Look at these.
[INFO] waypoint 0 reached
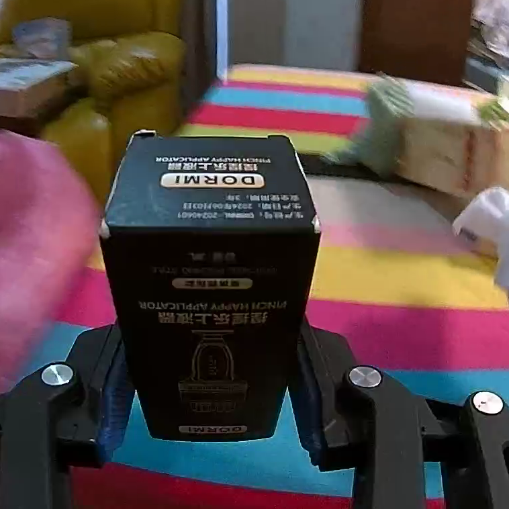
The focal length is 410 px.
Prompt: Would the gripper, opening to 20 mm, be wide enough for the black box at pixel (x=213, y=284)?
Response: No.

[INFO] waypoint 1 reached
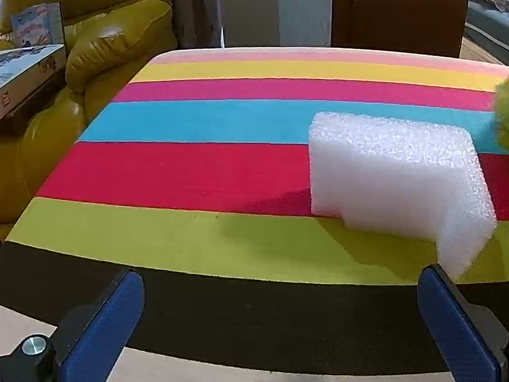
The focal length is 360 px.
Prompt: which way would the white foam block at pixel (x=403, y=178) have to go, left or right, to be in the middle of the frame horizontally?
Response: Left.

